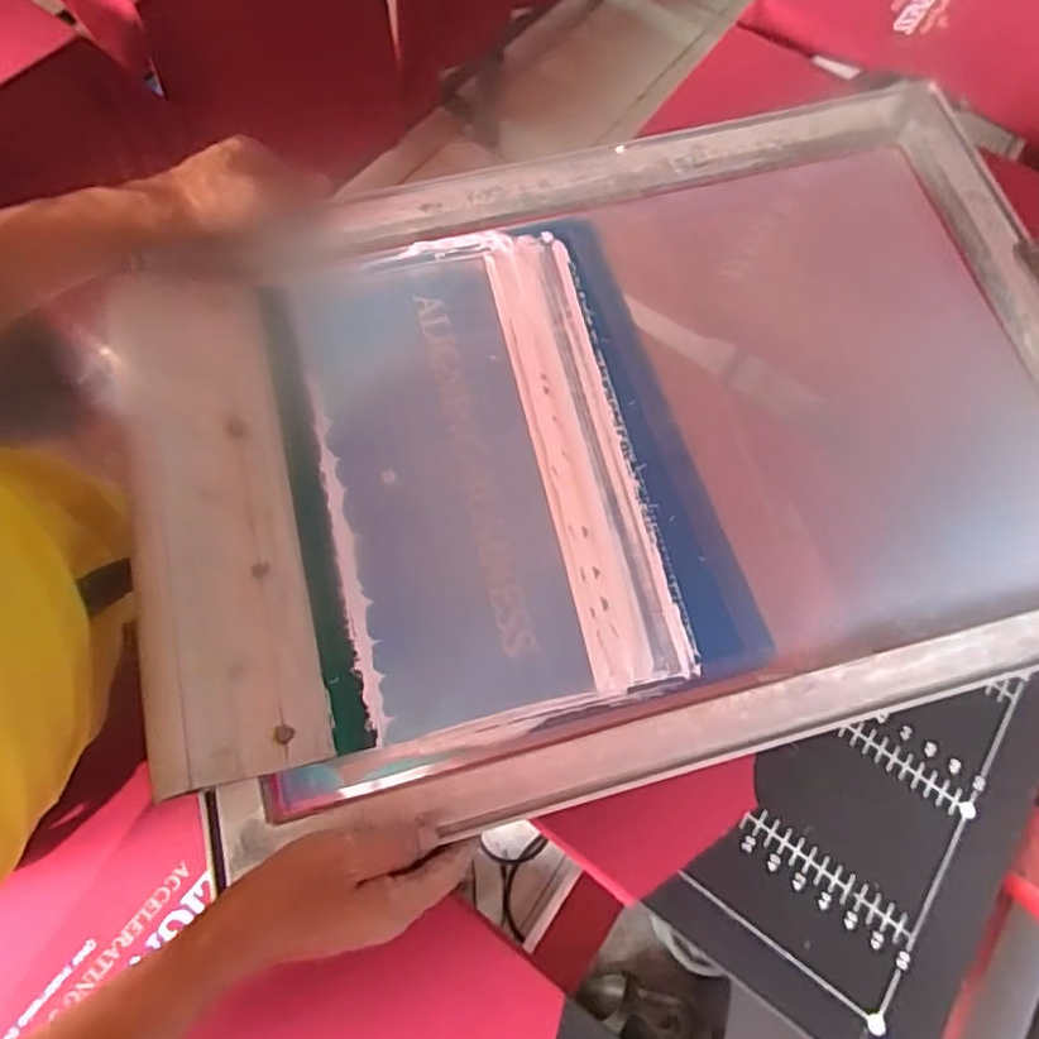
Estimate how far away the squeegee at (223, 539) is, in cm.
47.2
